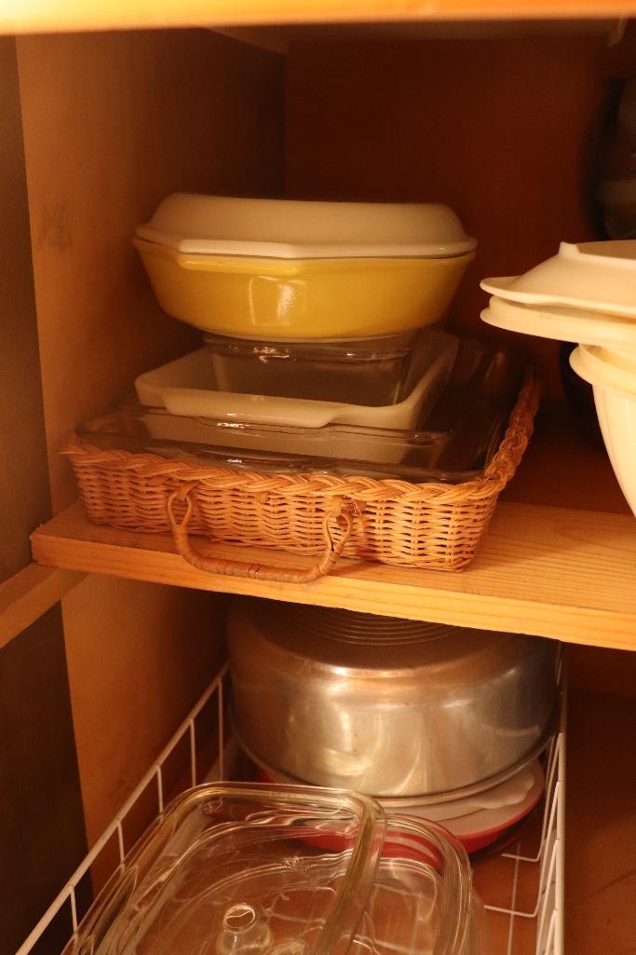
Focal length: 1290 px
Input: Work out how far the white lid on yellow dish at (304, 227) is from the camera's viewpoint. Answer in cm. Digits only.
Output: 83.1
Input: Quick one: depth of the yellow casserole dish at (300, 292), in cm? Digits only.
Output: 82.7
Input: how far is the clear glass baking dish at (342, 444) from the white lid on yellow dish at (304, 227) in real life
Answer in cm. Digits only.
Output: 14.3
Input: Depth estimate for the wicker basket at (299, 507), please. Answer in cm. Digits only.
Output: 81.8
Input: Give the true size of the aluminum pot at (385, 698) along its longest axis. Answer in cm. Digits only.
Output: 23.3
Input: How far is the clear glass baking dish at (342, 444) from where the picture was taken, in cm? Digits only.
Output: 85.5
